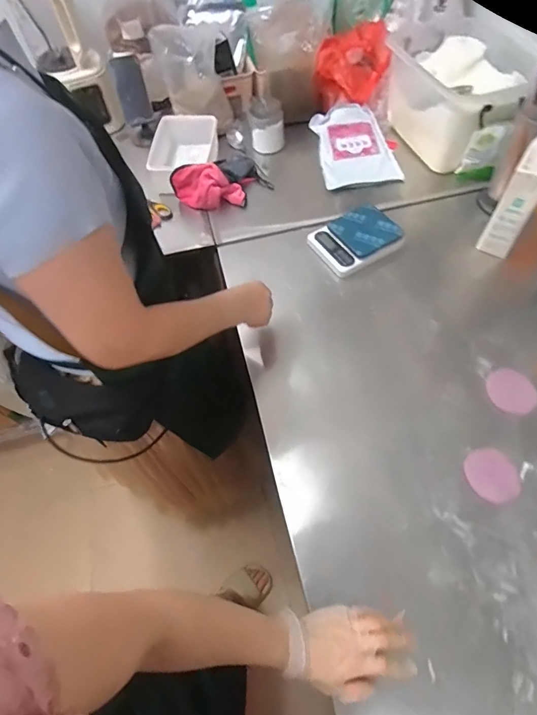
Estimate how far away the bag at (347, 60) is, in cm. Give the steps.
Endpoints: (364, 21), (364, 105)
Actual span ≈ 22.7 cm
Span in pixels = 105 - 21 = 84 px
Focal length ≈ 400 px
Depth = focal length × actual span / span in pixels = 400 × 22.7 / 84 = 108.1 cm
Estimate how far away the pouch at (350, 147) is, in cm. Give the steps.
Endpoints: (344, 104), (366, 185)
Actual span ≈ 21.4 cm
Span in pixels = √((366 - 344)² + (185 - 104)²) = 84 px
Depth = focal length × actual span / span in pixels = 400 × 21.4 / 84 = 101.9 cm
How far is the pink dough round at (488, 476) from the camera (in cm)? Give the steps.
Endpoints: (465, 476), (519, 476)
Actual span ≈ 8.6 cm
Span in pixels = 519 - 465 = 54 px
Depth = focal length × actual span / span in pixels = 400 × 8.6 / 54 = 63.7 cm
